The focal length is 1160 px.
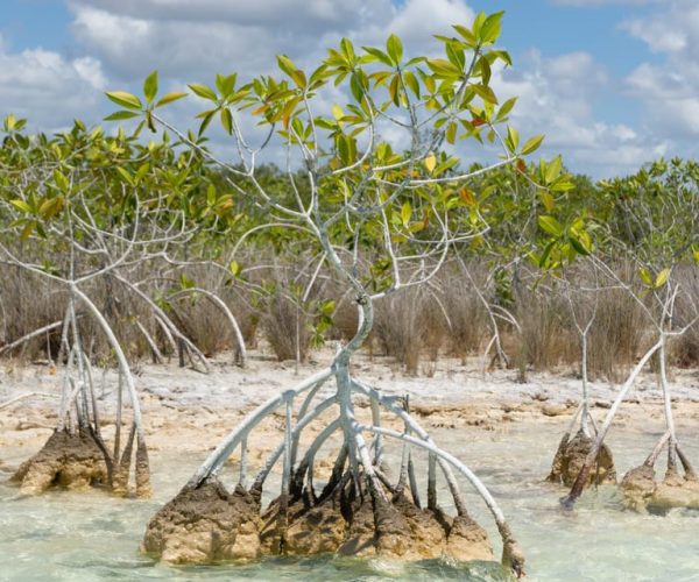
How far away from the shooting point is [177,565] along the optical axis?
4945mm

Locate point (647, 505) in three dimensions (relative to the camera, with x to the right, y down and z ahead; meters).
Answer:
(1.61, 1.16, 6.26)

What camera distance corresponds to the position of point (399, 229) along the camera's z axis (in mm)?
6172

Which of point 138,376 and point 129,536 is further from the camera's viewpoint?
point 138,376

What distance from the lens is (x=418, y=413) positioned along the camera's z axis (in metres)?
9.34

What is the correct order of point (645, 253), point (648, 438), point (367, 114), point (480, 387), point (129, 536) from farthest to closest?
point (645, 253), point (480, 387), point (648, 438), point (129, 536), point (367, 114)

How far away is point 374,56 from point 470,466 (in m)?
3.90

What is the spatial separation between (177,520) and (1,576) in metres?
0.81

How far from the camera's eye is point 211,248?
12.4 metres

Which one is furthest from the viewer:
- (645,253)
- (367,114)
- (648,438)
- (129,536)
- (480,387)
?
(645,253)

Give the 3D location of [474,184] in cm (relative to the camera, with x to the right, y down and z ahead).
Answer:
(147, -125, 1358)

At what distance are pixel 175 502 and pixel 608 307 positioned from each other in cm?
667

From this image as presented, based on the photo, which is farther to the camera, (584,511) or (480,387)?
(480,387)

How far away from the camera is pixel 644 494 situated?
625 centimetres

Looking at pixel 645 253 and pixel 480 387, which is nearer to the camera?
pixel 480 387

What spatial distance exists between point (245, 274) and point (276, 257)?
2.17 feet

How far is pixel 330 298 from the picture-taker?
1203 cm

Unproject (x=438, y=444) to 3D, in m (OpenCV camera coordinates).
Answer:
(0.64, 1.10, 8.30)

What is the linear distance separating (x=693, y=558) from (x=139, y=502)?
2.90m

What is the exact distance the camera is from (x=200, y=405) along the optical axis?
30.1ft

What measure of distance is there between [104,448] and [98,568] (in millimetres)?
1506

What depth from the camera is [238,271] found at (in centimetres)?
919

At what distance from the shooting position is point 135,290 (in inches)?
324
